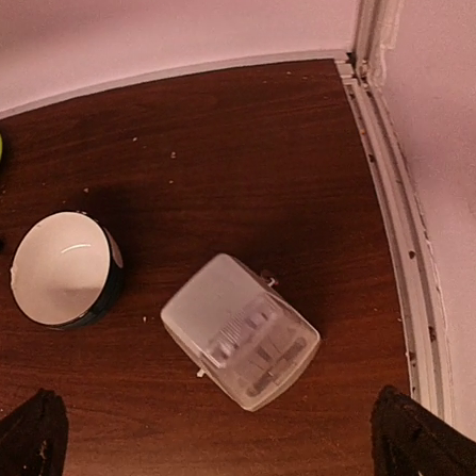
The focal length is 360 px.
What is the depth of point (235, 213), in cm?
37.2
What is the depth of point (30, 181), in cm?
43.8
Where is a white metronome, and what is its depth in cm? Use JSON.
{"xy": [233, 325], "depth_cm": 13.7}
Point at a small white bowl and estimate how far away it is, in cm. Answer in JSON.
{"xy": [65, 272], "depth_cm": 35.7}
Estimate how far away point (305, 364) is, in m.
0.288
